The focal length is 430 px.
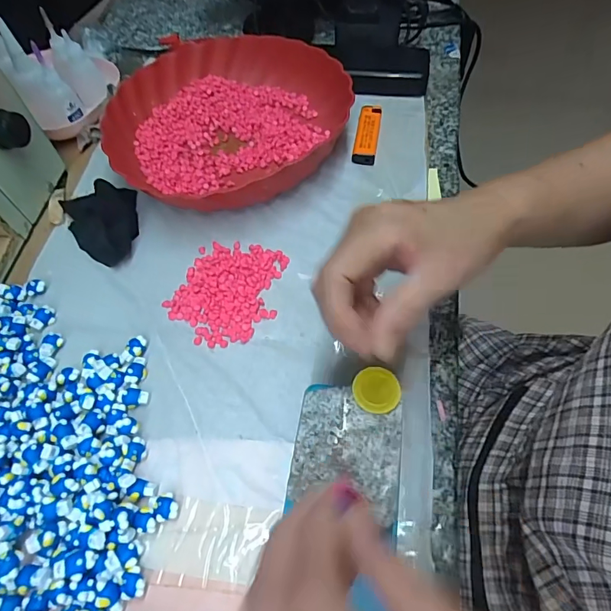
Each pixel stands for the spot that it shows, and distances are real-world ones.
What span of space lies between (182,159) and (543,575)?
1.491ft

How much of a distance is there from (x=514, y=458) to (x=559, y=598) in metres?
0.108

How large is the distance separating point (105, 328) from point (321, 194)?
0.231 meters

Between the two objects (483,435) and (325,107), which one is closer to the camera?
(483,435)

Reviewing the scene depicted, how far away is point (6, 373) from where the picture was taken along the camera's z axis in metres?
0.334

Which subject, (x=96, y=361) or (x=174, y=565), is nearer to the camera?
(x=174, y=565)

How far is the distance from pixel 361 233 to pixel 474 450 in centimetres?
24.6

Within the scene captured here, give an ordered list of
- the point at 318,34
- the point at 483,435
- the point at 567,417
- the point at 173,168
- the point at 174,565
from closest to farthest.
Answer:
the point at 567,417 < the point at 174,565 < the point at 483,435 < the point at 173,168 < the point at 318,34

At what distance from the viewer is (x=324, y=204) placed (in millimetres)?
410

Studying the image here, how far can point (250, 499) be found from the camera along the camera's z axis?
0.933 feet

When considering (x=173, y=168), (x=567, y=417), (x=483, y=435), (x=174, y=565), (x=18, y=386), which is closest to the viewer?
(x=567, y=417)

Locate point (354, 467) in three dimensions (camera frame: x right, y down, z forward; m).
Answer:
(0.028, 0.092, 0.243)

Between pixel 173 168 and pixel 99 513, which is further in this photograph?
pixel 173 168

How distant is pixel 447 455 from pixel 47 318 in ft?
1.114

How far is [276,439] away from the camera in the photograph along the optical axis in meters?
0.305

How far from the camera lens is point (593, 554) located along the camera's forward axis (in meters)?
0.191

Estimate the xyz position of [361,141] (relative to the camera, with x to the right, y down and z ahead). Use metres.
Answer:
(0.058, -0.169, 0.441)

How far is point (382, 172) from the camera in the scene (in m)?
0.432

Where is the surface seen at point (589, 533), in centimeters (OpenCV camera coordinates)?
(13.0, 10.5, 19.7)

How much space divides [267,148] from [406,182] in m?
0.146

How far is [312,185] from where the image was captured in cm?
42.6

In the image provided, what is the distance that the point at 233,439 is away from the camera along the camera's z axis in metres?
0.305

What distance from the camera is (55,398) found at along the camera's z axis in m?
0.325
